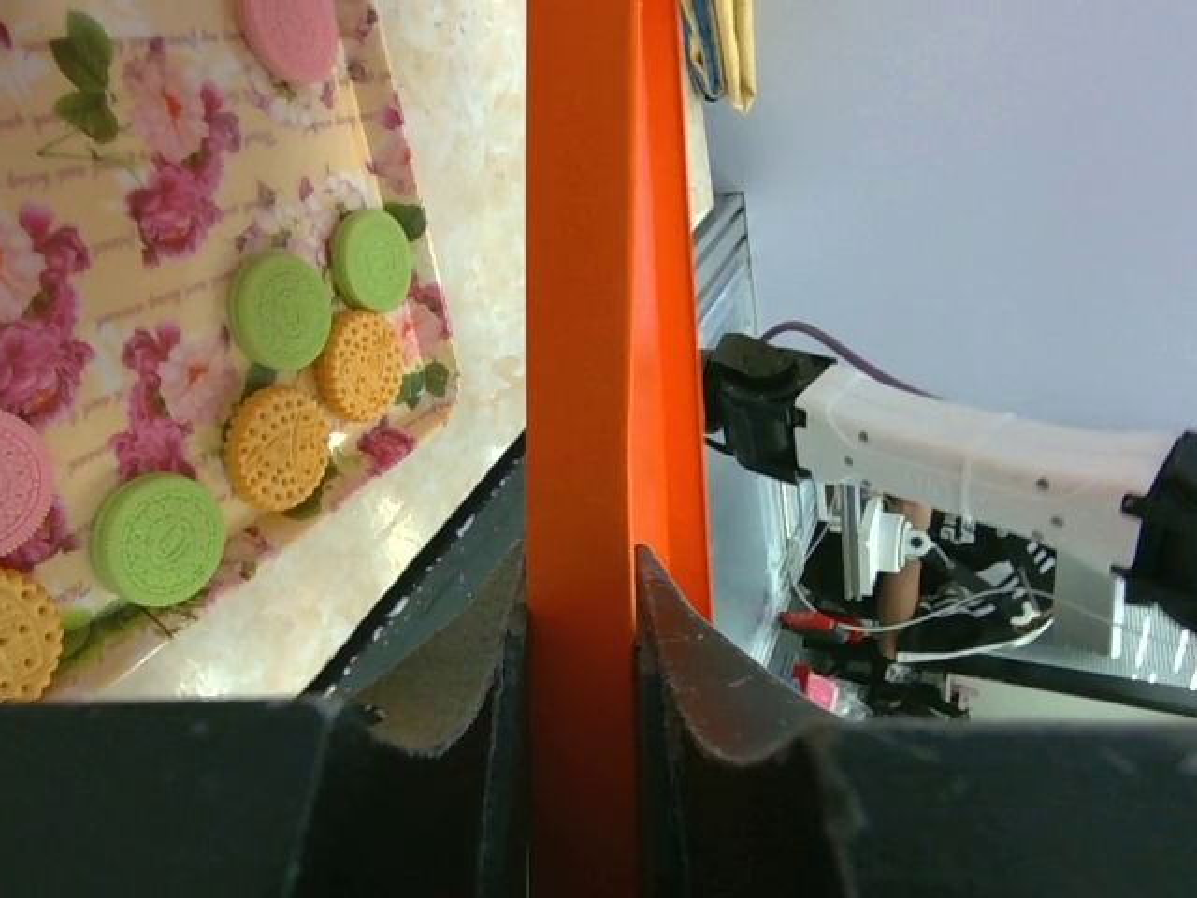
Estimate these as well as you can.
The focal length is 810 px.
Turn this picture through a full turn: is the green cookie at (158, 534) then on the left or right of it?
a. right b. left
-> b
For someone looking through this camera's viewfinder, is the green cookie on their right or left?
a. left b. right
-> a
